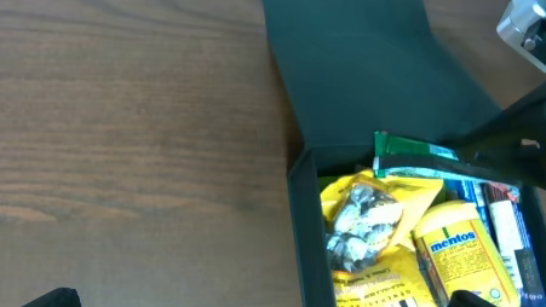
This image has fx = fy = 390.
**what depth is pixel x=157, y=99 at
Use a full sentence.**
The distance from the camera to pixel x=157, y=99 is 39.9 centimetres.

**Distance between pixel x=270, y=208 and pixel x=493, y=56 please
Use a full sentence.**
Between pixel x=270, y=208 and pixel x=493, y=56, the distance is 34.0 centimetres.

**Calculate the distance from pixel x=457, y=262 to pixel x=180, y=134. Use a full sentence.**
Between pixel x=457, y=262 and pixel x=180, y=134, the distance is 27.0 centimetres.

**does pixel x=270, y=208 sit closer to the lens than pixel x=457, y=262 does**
No.

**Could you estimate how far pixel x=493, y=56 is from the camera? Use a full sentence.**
The distance from the camera to pixel x=493, y=56 is 49.1 centimetres.

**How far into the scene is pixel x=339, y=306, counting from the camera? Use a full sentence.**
From the viewpoint of this photo, pixel x=339, y=306 is 30.5 centimetres away.

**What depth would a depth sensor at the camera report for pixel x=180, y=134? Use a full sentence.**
Relative to the camera, pixel x=180, y=134 sits at a depth of 38.9 centimetres.

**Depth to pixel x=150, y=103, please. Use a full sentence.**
The estimated depth of pixel x=150, y=103 from the camera is 39.6 centimetres.

